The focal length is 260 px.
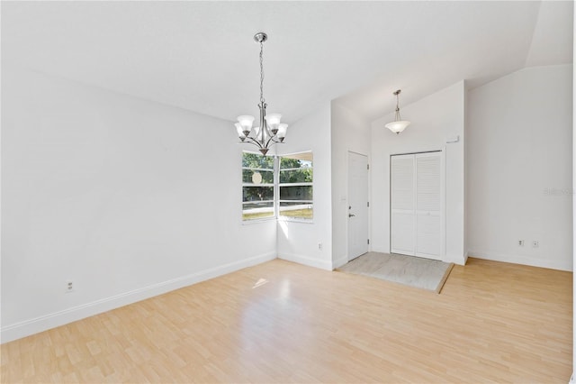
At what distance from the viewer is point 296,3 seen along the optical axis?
231 cm

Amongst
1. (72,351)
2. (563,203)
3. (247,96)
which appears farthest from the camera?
(563,203)

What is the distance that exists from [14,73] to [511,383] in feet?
16.4

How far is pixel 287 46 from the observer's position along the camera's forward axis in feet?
9.36

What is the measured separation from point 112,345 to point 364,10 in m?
3.93

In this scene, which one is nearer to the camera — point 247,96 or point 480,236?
point 247,96

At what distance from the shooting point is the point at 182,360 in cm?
220

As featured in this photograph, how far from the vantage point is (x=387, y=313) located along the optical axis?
2.97m

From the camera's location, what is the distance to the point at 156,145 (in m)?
3.54

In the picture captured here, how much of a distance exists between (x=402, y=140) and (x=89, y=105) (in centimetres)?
514

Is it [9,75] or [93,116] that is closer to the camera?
[9,75]

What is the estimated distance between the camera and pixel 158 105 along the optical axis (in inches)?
140

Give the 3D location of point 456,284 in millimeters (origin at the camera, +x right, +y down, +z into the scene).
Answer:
(2465, 1347, 3818)

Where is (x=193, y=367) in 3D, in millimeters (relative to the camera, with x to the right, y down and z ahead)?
(-765, 1411, 2107)

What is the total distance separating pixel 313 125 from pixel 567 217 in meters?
4.54

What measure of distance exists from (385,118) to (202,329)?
5057mm

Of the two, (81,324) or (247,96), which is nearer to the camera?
(81,324)

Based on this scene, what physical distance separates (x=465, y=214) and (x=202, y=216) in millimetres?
4714

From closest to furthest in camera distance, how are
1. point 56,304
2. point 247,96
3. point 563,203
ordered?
point 56,304, point 247,96, point 563,203

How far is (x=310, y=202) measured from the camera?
4.84 metres

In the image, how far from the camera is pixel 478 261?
194 inches

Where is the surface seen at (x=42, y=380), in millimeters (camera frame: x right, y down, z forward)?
(-1855, 1426, 1978)

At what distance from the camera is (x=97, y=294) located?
9.95ft
